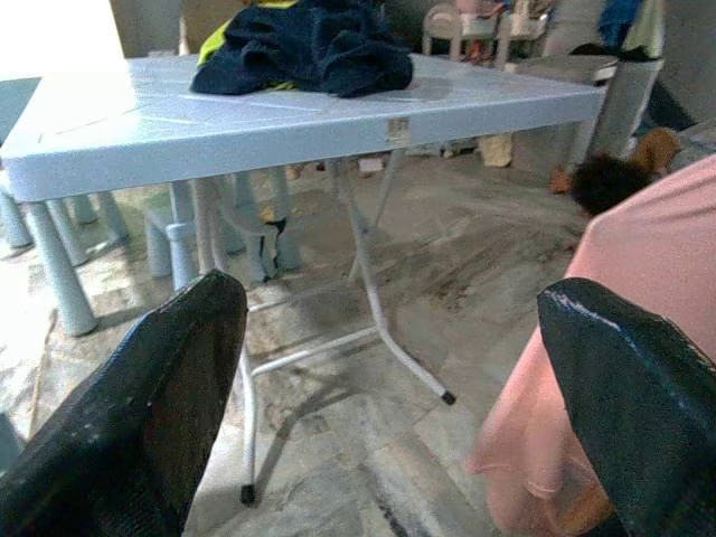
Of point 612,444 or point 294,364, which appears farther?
point 294,364

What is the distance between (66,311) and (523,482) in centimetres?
120.1

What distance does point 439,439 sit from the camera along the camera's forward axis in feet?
3.24

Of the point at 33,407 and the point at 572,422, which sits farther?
the point at 33,407

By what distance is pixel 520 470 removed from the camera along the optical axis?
0.56 m

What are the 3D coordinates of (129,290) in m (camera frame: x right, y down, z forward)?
(-0.729, 0.076, 1.414)

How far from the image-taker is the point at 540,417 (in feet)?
1.70

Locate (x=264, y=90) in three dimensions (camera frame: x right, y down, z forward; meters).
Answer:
(-0.125, -0.231, 0.587)

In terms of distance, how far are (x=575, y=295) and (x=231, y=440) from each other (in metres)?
1.03

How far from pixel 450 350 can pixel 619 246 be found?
801 mm

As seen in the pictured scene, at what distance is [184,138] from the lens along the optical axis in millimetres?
404

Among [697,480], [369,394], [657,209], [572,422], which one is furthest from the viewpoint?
[369,394]

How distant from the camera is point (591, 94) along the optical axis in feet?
2.13

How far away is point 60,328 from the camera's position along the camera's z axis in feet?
4.16

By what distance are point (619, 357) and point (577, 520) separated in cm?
59.3

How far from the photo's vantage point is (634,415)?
0.07m

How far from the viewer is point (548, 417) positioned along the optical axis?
51.1 centimetres

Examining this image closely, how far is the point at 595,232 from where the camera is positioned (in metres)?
0.44

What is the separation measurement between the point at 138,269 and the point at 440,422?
1107mm

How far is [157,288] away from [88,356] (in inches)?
12.04

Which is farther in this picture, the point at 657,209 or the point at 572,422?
the point at 657,209

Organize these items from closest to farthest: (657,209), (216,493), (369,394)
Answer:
(657,209), (216,493), (369,394)

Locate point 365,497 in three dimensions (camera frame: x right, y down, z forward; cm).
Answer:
(1.0, 45.8, 89.2)
